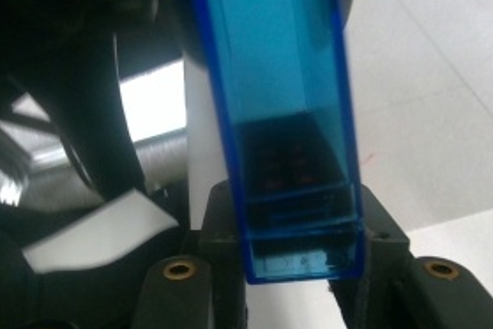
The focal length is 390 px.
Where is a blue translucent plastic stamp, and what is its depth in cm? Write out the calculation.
Pixel: (311, 175)
Opposite edges: (221, 131), (352, 117)
Size in pixels = √((352 − 221)² + (131 − 117)²) = 132 px
Real size ≈ 2.5 cm
Depth = focal length × real size ÷ size in pixels = 390 × 2.5 ÷ 132 = 7.4 cm
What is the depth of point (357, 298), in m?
0.080
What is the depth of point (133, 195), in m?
0.333
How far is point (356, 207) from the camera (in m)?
0.078
